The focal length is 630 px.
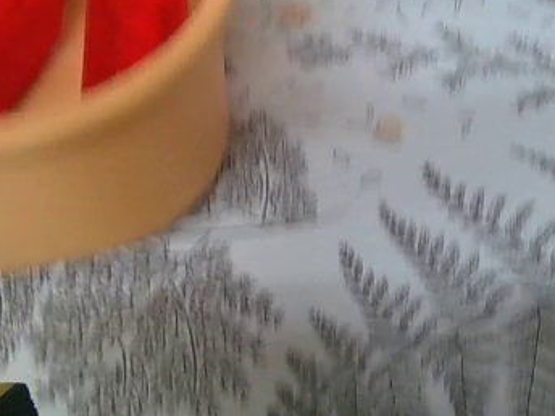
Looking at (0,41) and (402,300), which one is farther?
(0,41)

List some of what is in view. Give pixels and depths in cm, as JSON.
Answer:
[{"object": "orange container", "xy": [31, 187], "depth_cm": 13.7}]

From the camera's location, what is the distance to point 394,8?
23.1 cm

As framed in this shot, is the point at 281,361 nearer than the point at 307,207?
Yes

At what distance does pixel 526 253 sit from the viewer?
0.168m

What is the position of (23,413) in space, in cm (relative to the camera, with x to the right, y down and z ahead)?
(-3.6, 2.9, 9.5)

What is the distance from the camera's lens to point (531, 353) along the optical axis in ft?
0.500

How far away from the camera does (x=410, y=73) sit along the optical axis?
21.1 centimetres

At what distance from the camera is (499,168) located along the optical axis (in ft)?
0.608

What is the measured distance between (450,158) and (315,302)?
0.063 metres

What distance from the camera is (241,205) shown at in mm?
186

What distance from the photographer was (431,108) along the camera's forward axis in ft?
0.660

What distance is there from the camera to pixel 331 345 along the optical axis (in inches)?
6.25

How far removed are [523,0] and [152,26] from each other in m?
0.138

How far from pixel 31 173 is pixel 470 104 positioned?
0.443ft

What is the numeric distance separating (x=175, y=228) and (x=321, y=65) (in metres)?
0.078

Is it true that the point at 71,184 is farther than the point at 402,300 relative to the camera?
No

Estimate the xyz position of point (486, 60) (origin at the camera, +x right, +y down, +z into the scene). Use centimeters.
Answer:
(7.3, -5.2, 21.2)
